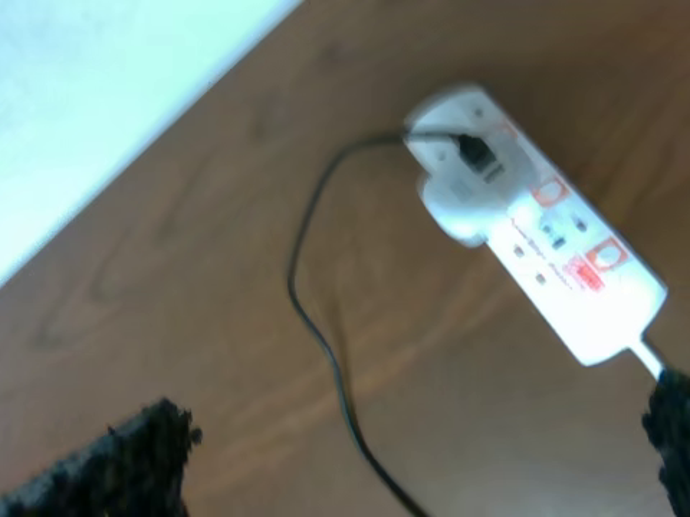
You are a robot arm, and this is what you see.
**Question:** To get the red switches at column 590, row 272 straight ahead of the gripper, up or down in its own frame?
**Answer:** The gripper should go down.

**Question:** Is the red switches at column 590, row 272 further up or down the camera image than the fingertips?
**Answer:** In the camera image, the red switches at column 590, row 272 appears further up.

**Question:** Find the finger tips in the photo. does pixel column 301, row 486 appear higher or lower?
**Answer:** Pixel column 301, row 486 is lower in the photo.

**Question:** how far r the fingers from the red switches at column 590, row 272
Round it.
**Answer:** About 9 inches straight-line.

